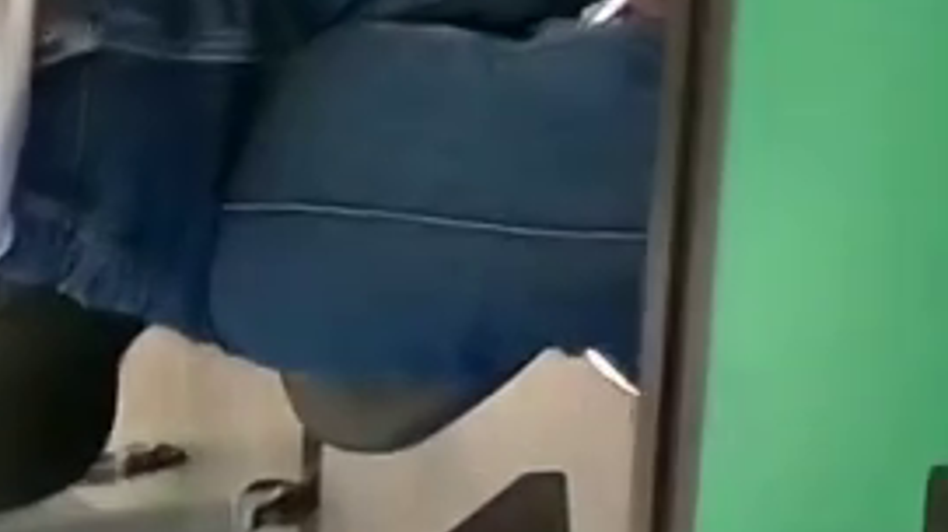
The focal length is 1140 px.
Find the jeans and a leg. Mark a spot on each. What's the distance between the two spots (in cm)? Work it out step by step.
Jeans: pixel (341, 166), depth ≈ 53.4 cm
Leg: pixel (442, 187), depth ≈ 51.7 cm
Offset across the image ≈ 5.2 cm
Depth offset = 53.4 − 51.7 = 1.7 cm
Distance = √(offset across the image² + depth offset²) = √(5.2² + 1.7²) = 5.5 cm
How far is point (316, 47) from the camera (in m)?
0.55
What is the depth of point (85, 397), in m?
0.67
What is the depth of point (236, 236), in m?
0.56
